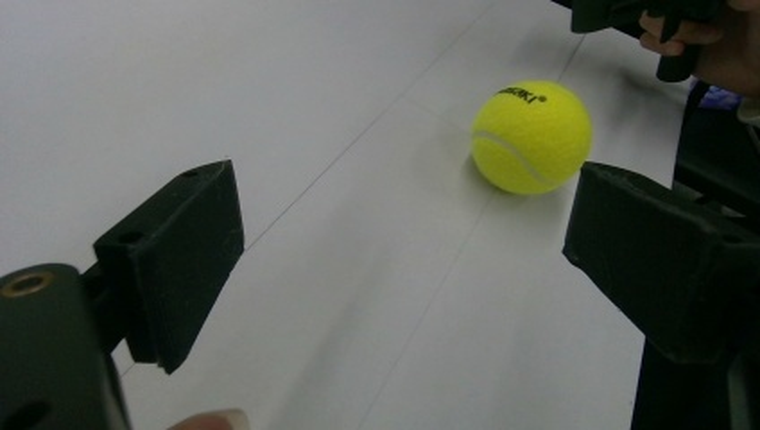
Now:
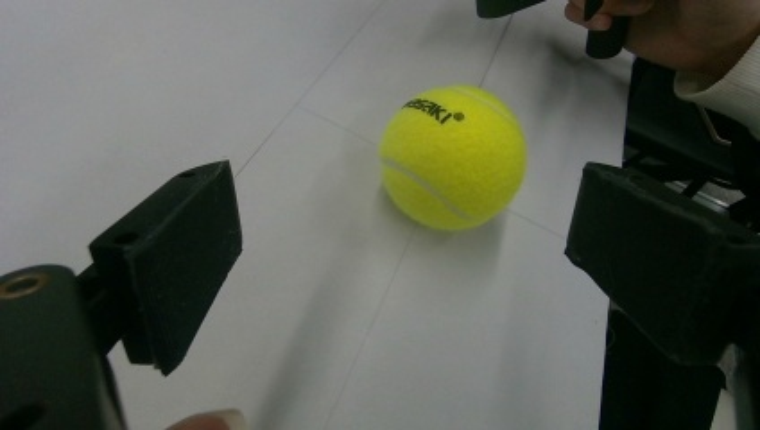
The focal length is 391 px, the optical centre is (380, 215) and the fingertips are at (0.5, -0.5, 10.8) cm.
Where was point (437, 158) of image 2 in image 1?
[523, 127]
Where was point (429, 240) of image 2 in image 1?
[505, 204]
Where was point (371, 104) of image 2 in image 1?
[459, 101]
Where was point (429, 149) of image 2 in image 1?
[517, 121]
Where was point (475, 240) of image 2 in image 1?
[547, 204]
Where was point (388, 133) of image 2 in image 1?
[482, 112]
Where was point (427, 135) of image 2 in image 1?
[516, 111]
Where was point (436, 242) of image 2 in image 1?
[511, 206]
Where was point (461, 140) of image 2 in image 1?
[543, 116]
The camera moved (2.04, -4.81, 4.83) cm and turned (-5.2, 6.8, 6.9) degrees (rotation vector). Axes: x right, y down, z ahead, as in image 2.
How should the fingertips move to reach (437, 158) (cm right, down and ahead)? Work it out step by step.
Match in image 1: (523, 127)
Lens distortion: small
Without the rotation = (523, 127) rotated by (5.2, -6.8, -6.9) degrees = (462, 79)
Disparity in y = 79 - 158 = -79 px
Pixels from centre = 79 - 215 = -136 px
Depth = (focal length · move down - pixels from centre · move ahead) / disparity = (391 · (-4.81) - (-136) · 4.83) / (-79) = (-1880.71 - (-656.88)) / (-79) = -1223.83 / (-79) = 15.5 cm
Right of the camera = (x - centre x) · depth / focal length = (437 - 380) · 15.5 / 391 = 2.3 cm
Down from the camera = (y - centre y) · depth / focal length = (158 - 215) · 15.5 / 391 = -2.3 cm
Offset = (right, down, depth) - fingertips = (2.3, -2.3, 15.5) - (0.5, -0.5, 10.8) = (1.8, -1.8, 4.7) cm
Would the fingertips close on that exact spot? no
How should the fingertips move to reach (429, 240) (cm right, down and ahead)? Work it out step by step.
Match in image 1: (505, 204)
Lens distortion: small
Without the rotation = (505, 204) rotated by (5.2, -6.8, -6.9) degrees = (452, 157)
Disparity in y = 157 - 240 = -83 px
Pixels from centre = 157 - 215 = -58 px
Depth = (focal length · move down - pixels from centre · move ahead) / disparity = (391 · (-4.81) - (-58) · 4.83) / (-83) = (-1880.71 - (-280.14)) / (-83) = -1600.57 / (-83) = 19.3 cm
Right of the camera = (x - centre x) · depth / focal length = (429 - 380) · 19.3 / 391 = 2.4 cm
Down from the camera = (y - centre y) · depth / focal length = (240 - 215) · 19.3 / 391 = 1.2 cm
Offset = (right, down, depth) - fingertips = (2.4, 1.2, 19.3) - (0.5, -0.5, 10.8) = (1.9, 1.7, 8.5) cm
Would the fingertips close on that exact spot? no
